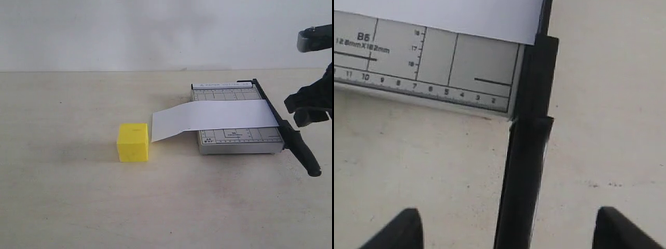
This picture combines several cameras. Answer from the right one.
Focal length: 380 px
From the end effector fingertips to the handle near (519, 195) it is 7.2 centimeters.
